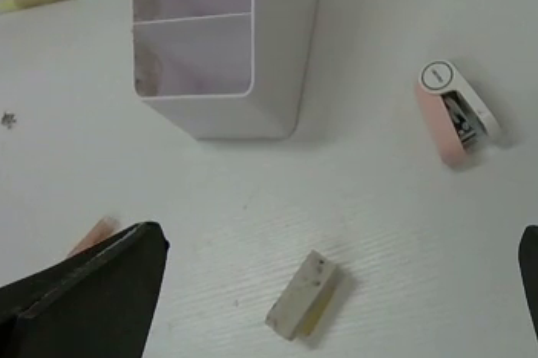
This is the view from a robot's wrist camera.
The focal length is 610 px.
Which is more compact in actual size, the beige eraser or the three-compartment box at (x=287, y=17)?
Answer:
the beige eraser
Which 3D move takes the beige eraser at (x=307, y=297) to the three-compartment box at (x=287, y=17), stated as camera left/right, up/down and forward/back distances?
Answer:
left by 0.017 meters / up by 0.183 meters / forward by 0.059 meters
